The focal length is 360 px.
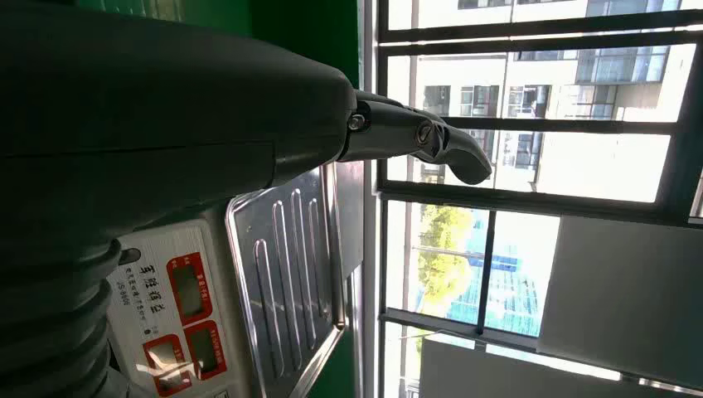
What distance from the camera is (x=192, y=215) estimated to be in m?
0.289

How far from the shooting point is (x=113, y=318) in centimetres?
27.8
